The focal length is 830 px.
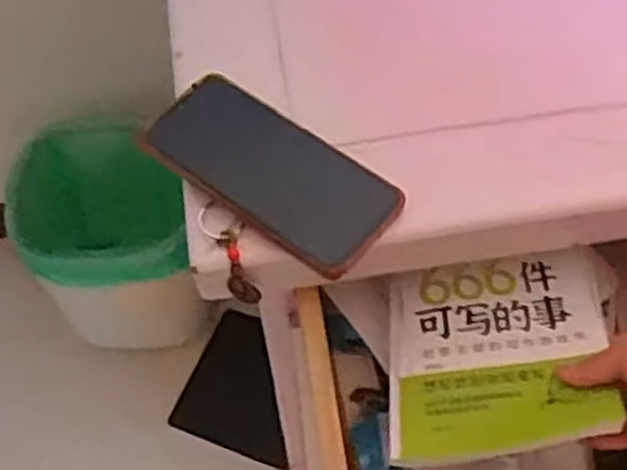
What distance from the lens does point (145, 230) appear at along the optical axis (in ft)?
3.760

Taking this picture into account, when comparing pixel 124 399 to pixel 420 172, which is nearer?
pixel 420 172

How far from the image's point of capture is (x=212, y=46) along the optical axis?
0.614 meters

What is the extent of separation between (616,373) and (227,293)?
0.812ft

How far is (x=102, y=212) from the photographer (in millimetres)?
1141

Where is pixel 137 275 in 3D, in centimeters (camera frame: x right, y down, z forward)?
(-22.3, 5.1, 105.5)

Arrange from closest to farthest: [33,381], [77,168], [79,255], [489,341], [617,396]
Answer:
1. [617,396]
2. [489,341]
3. [79,255]
4. [77,168]
5. [33,381]

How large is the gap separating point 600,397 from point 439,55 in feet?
1.098

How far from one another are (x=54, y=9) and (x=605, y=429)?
101.5 cm

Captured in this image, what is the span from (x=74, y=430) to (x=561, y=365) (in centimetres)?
108.8

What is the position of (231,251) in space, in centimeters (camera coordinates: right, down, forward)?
(-4.9, 1.0, 50.3)

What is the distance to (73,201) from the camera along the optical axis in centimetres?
113.3

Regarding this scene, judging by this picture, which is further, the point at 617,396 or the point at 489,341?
the point at 489,341

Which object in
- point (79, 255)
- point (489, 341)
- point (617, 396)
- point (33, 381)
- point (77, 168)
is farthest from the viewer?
point (33, 381)

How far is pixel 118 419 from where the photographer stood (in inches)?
57.15

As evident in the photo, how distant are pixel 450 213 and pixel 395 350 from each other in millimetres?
112

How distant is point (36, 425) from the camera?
142.1 centimetres

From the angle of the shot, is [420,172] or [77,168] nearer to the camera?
[420,172]

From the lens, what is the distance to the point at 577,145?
537 millimetres

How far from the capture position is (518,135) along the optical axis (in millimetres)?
541

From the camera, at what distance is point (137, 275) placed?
1.055 metres

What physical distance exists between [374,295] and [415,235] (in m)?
0.108

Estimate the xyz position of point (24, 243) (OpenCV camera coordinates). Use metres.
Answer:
(-0.357, 0.010, 1.028)
